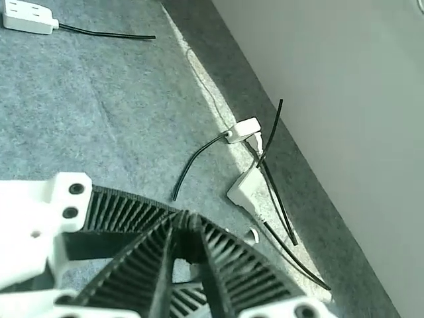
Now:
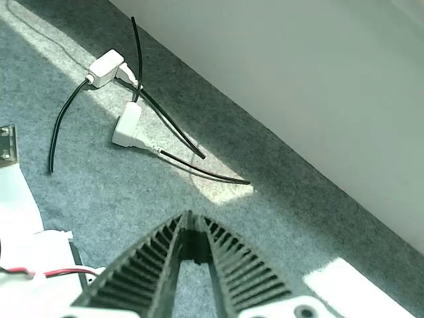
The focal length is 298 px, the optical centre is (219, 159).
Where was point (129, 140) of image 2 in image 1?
[243, 200]
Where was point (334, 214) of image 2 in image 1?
out of view
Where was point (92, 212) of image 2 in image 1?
hidden
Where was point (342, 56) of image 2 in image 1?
out of view
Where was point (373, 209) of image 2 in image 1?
out of view
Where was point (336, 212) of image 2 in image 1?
out of view
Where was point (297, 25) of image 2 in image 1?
out of view
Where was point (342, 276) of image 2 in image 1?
out of view
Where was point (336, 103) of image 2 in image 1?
out of view
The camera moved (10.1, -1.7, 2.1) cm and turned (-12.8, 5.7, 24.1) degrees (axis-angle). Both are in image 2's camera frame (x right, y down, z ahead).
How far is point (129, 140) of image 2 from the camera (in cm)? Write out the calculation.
In image 1: (243, 200)
Lens distortion: small
With the camera's turn undone = (243, 200) rotated by (12.8, -5.7, -24.1) degrees = (215, 128)
Parallax in x = 215 - 129 = 86 px
Pixels from centre = 215 - 219 = -4 px
Depth = (focal length · move right - pixels from centre · move ahead) / parallax = (298 · 10.1 - (-4) · 2.1) / 86 = (3009.8 - (-8.4)) / 86 = 3018.2 / 86 = 35.1 cm
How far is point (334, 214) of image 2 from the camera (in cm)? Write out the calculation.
In image 1: out of view, so can't triangulate
Depth by eye ≈ 43.7 cm
